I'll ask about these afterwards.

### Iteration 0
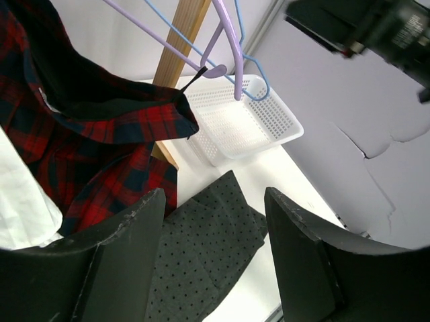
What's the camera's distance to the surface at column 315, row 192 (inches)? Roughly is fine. approx. 33 inches

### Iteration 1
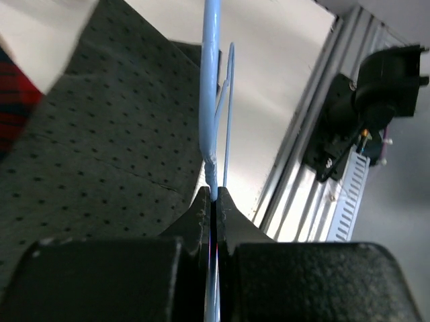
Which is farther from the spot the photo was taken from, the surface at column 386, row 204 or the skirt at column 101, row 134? the surface at column 386, row 204
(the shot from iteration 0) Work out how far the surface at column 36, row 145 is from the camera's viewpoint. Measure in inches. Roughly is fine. approx. 18 inches
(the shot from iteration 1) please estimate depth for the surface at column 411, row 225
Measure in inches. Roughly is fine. approx. 17 inches
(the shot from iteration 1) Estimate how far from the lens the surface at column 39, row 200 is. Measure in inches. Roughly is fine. approx. 10 inches
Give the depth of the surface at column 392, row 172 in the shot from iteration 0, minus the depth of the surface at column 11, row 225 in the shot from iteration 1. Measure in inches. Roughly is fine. 19 inches
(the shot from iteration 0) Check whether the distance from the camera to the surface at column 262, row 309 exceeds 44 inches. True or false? false
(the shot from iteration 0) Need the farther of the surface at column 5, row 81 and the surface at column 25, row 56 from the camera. the surface at column 5, row 81
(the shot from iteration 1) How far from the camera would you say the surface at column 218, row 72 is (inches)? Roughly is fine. approx. 16 inches
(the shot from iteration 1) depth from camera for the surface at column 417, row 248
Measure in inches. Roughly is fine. approx. 17 inches
